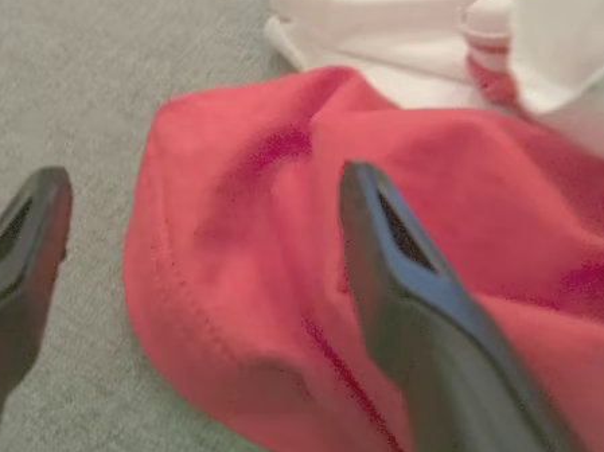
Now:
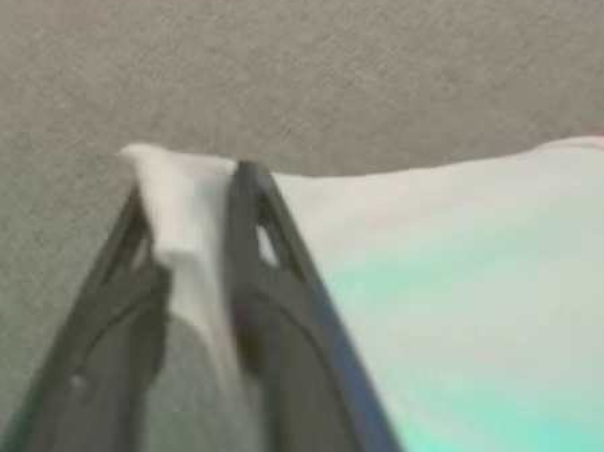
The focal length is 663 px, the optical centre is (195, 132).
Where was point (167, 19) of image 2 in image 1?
out of view
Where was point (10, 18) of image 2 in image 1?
out of view
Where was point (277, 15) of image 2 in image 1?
out of view
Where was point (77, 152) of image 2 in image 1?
out of view
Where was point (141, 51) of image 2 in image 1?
out of view
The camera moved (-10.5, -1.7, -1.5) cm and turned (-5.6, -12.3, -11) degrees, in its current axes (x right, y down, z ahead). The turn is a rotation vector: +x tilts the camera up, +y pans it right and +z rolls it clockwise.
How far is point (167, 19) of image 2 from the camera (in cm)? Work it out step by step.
Same point in image 1: out of view, so can't triangulate
Estimated depth ~ 28.1 cm
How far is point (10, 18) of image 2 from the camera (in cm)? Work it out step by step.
Same point in image 1: out of view, so can't triangulate
Estimated depth ~ 30.7 cm
